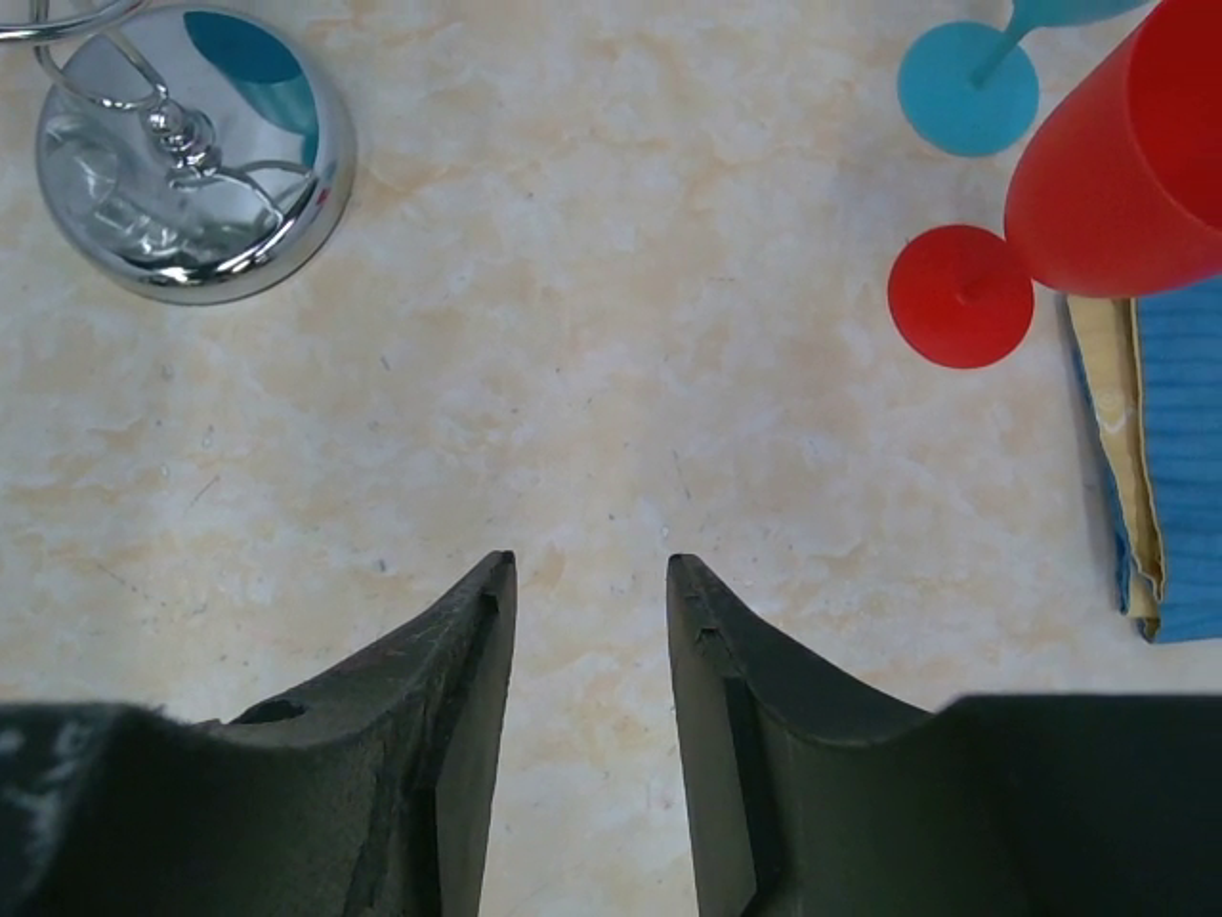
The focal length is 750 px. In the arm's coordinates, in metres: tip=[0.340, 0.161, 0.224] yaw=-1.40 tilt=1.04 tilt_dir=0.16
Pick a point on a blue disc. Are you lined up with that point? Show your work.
Blue disc: pixel (965, 119)
Going straight down, the gripper lands at: (590, 581)
Offset right in the picture ≈ 0.191 m
Offset up in the picture ≈ 0.237 m
Picture right, in the arm's axes = (cos(yaw), sin(yaw)) = (cos(-1.40), sin(-1.40)) = (0.170, -0.985)
Picture up, in the arm's axes = (-sin(yaw), cos(yaw)) = (0.985, 0.170)
Move = offset right * picture right + offset up * picture up = 0.191 * (0.170, -0.985) + 0.237 * (0.985, 0.170) = (0.266, -0.148) m
New position = tip + move = (0.340, 0.161) + (0.266, -0.148) = (0.606, 0.013) m
Length of the move = sqrt(0.266^2 + (-0.148)^2) = 0.304 m
Lined up (within 0.02 m)? 0.304 >= 0.02, so no
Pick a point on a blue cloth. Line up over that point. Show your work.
Blue cloth: pixel (1177, 323)
Going straight down, the gripper lands at: (590, 581)
Offset right in the picture ≈ 0.274 m
Offset up in the picture ≈ 0.120 m
Picture right, in the arm's axes = (cos(yaw), sin(yaw)) = (cos(-1.40), sin(-1.40)) = (0.170, -0.985)
Picture up, in the arm's axes = (-sin(yaw), cos(yaw)) = (0.985, 0.170)
Move = offset right * picture right + offset up * picture up = 0.274 * (0.170, -0.985) + 0.120 * (0.985, 0.170) = (0.165, -0.249) m
New position = tip + move = (0.340, 0.161) + (0.165, -0.249) = (0.505, -0.088) m
Length of the move = sqrt(0.165^2 + (-0.249)^2) = 0.299 m
Lined up to begin with (within 0.02 m)? 0.299 >= 0.02, so no
